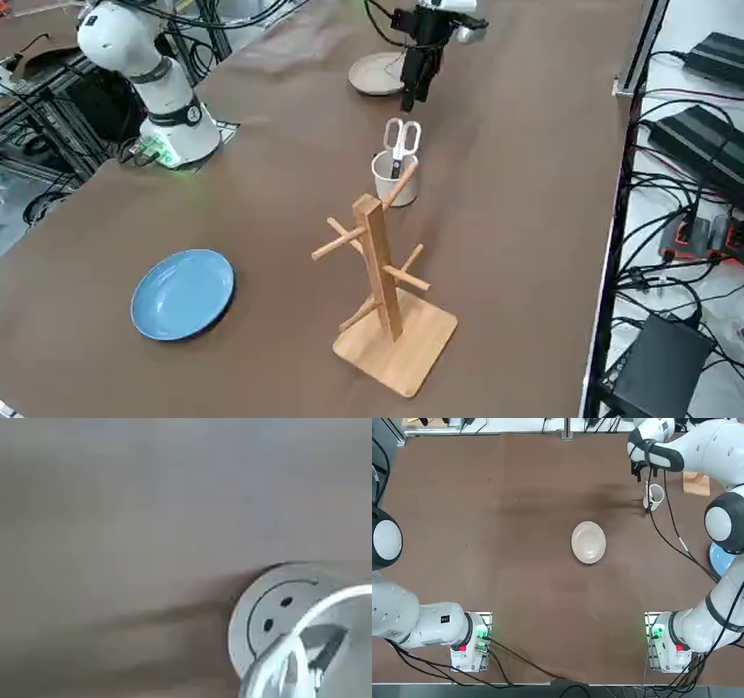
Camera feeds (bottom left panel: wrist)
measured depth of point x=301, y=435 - 0.318 m
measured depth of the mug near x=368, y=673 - 0.308 m
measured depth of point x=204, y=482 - 0.310 m
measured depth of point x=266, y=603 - 0.311 m
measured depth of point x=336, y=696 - 0.308 m
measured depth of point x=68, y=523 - 0.299 m
